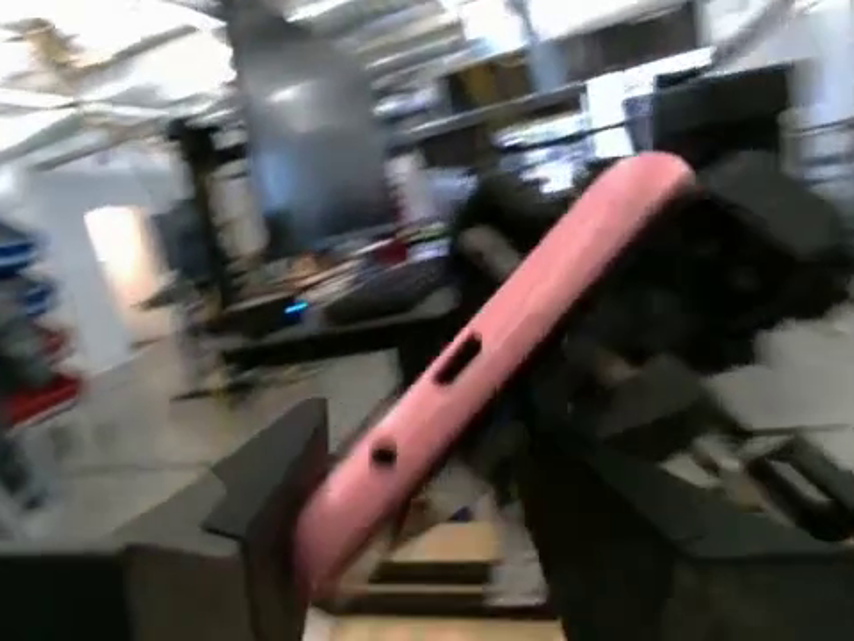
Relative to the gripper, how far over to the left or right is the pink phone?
left 1.0 cm
